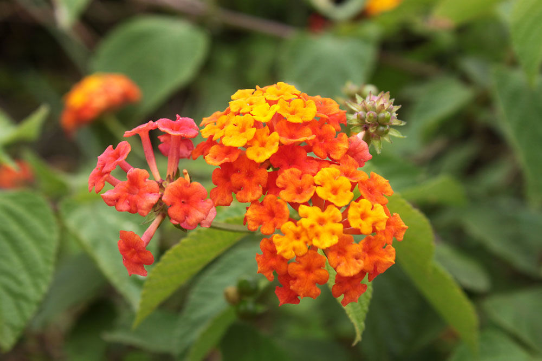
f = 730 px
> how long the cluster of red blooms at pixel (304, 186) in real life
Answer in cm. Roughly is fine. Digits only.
4
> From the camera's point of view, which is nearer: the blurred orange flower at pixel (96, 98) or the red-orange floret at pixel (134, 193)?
red-orange floret
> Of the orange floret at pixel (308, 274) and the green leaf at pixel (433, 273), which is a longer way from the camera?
green leaf
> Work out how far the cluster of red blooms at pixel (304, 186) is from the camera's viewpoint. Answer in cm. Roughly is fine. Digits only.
11
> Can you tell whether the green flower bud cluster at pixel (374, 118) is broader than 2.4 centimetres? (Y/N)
N
